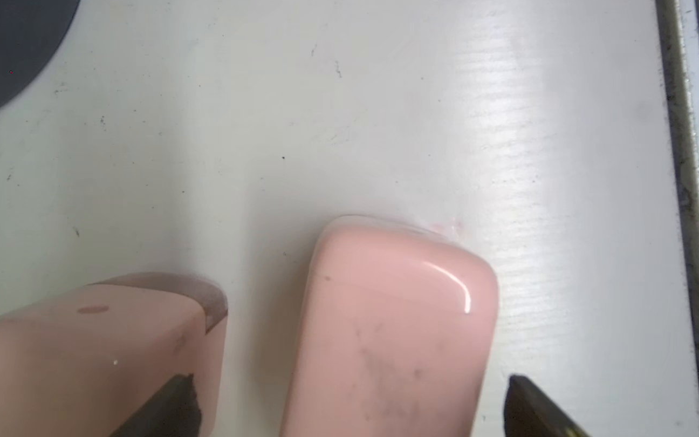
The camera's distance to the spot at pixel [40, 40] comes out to 16 cm.
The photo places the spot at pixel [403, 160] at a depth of 17 cm.
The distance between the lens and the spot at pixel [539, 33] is 17 cm.
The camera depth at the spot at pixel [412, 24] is 17 cm.
